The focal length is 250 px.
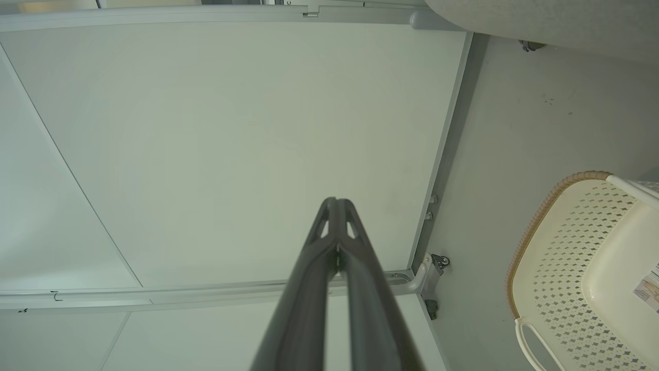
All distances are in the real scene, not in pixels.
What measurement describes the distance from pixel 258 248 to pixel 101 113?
0.657 m

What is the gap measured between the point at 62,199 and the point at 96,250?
23.8cm

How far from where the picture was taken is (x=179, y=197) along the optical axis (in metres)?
0.850

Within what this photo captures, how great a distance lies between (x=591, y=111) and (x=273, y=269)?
3.526 ft

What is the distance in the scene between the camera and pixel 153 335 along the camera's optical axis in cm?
92.5

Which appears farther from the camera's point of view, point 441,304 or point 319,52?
point 441,304

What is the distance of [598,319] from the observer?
40.3 centimetres

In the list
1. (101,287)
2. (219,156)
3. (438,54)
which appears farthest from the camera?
(101,287)

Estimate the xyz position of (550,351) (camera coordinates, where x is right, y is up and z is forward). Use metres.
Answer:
(0.350, -0.264, 0.381)

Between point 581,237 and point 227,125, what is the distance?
0.827 m

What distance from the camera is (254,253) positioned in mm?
1017

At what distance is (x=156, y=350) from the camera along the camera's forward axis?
2.892 feet

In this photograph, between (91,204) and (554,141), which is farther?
(91,204)

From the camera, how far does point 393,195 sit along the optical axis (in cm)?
92.1

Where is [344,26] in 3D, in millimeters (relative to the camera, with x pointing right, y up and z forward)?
(41, 396, 629)

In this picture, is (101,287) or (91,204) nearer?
(91,204)

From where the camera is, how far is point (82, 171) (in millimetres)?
770

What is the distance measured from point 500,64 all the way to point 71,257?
1.606 metres

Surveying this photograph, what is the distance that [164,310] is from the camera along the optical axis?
3.288ft

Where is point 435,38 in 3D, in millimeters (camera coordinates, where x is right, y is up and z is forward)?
(283, 383, 658)

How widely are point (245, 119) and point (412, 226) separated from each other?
2.407 feet

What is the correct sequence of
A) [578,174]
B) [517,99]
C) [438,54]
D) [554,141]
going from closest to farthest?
[578,174] < [554,141] < [517,99] < [438,54]

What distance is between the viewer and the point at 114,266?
995mm
